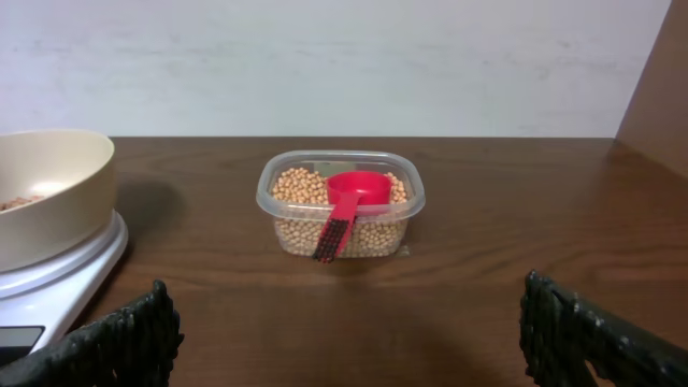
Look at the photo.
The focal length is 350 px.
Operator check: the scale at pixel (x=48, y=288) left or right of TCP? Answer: left
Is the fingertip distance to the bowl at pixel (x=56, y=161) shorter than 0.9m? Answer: yes
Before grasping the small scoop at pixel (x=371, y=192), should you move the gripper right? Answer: yes
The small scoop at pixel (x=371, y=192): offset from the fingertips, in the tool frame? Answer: 0.030m right, then 0.079m down, then 0.254m forward
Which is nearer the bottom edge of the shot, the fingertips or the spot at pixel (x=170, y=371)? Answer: the spot at pixel (x=170, y=371)
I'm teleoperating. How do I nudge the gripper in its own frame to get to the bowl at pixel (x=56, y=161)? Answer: 0.295m left, then 0.049m down, then 0.263m forward
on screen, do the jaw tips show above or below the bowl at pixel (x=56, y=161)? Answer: below
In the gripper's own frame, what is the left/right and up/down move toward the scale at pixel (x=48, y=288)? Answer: 0.235m left, then 0.115m down
